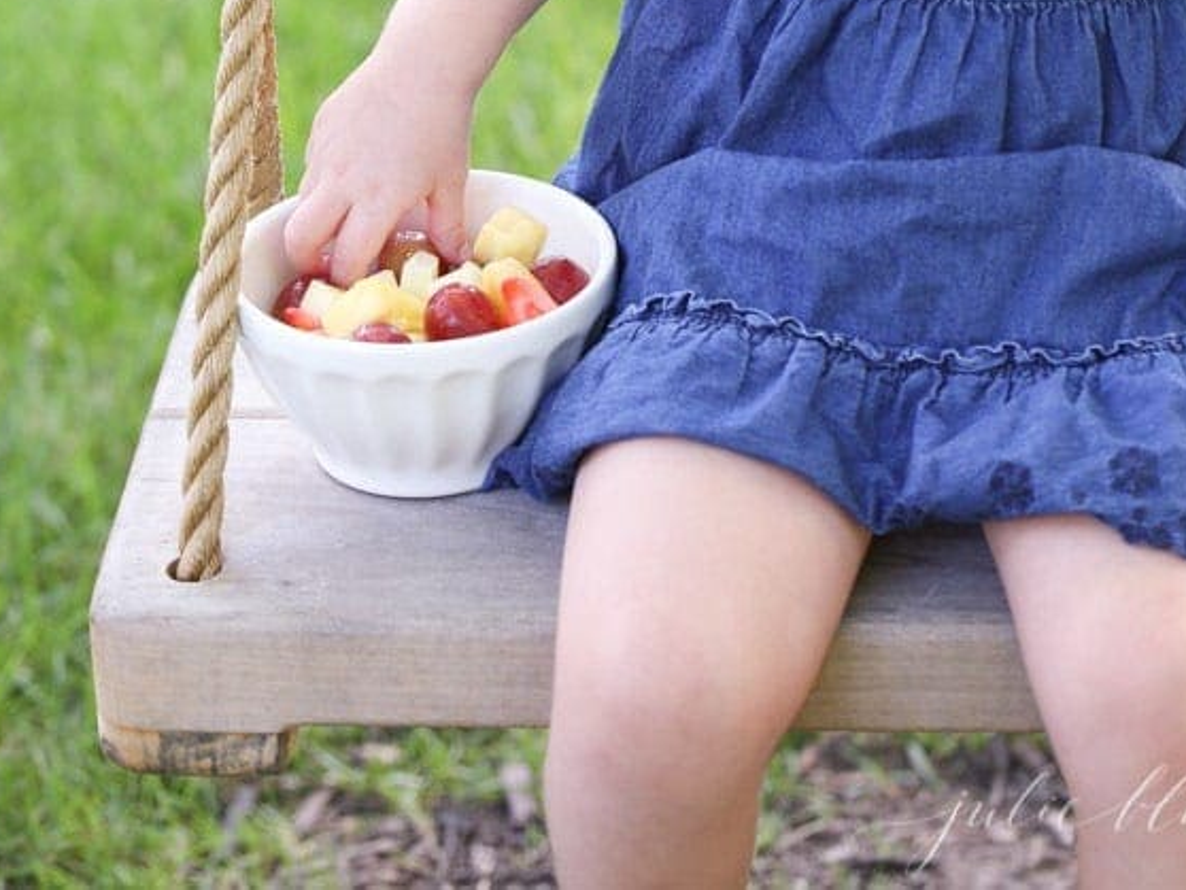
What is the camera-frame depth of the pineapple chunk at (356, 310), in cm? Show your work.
Edges: (321, 326), (401, 292)
Physical size across the view ~ 2.6 cm
Apparent size = sqrt((401 - 321)**2 + (326 - 292)**2) = 87 px
Focal length ~ 8230 px
Depth = focal length * physical size / apparent size = 8230 * 2.6 / 87 = 246.0 cm
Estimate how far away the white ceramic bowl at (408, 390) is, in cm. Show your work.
Edges: (239, 300), (611, 300)
Physical size across the view ~ 11.0 cm
Apparent size = 611 - 239 = 372 px
Depth = focal length * physical size / apparent size = 8230 * 11.0 / 372 = 243.4 cm
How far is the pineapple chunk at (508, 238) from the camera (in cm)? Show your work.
Edges: (473, 239), (546, 239)
Physical size across the view ~ 2.2 cm
Apparent size = 546 - 473 = 73 px
Depth = focal length * physical size / apparent size = 8230 * 2.2 / 73 = 248.0 cm
